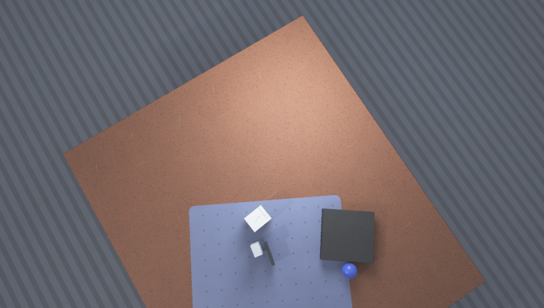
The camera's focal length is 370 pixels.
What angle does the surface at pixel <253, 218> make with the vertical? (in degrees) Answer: around 90 deg
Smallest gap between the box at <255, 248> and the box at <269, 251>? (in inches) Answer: around 0.5 in
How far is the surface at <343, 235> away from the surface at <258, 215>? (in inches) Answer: around 10.0 in
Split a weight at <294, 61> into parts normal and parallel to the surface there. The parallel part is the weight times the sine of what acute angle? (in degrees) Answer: around 0 deg
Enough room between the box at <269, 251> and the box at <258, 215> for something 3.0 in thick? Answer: nope
